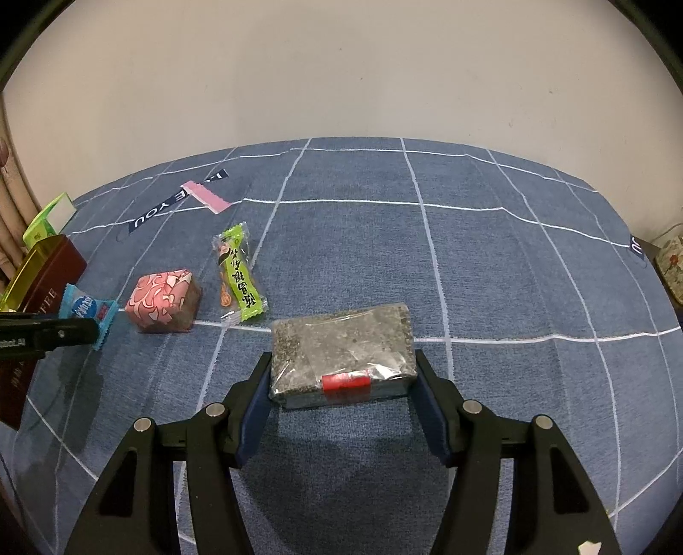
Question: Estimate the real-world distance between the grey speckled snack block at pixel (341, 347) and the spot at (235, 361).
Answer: 65 millimetres.

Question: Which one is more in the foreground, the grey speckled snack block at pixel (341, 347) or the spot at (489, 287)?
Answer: The grey speckled snack block at pixel (341, 347).

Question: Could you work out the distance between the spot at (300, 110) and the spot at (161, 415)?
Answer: 370 millimetres.

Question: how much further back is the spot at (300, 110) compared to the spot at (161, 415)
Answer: 190 millimetres.

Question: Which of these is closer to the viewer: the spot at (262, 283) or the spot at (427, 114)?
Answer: The spot at (262, 283).

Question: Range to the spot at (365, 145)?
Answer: 295 millimetres.

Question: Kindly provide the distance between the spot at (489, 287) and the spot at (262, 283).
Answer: 145 millimetres.

